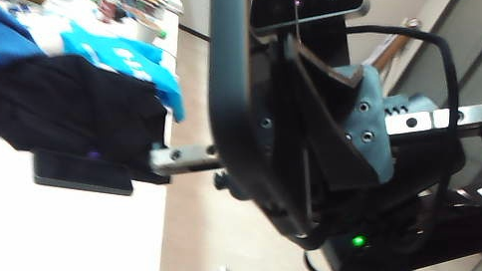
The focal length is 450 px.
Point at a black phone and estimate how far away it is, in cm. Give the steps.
Position in the image: (61, 169)
Edges: (33, 166), (129, 179)
Apparent size = √((129 - 33)² + (179 - 166)²) = 97 px
True size ≈ 15.0 cm
Depth = focal length · true size / apparent size = 450 · 15.0 / 97 = 69.6 cm
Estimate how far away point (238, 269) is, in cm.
200.4
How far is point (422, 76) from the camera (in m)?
4.30
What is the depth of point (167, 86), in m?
1.10
